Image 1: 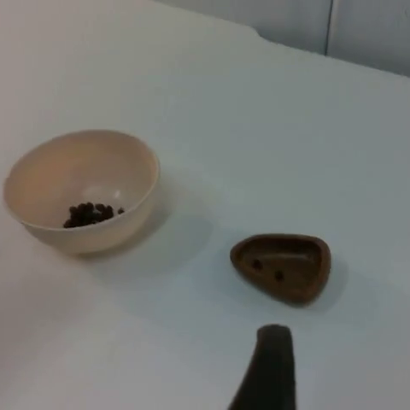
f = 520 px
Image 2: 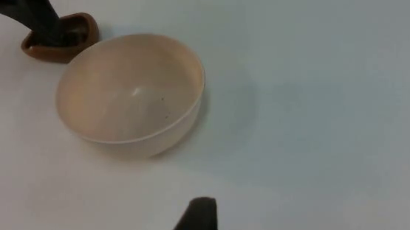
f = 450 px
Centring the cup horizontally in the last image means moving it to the right.
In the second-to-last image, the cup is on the right.
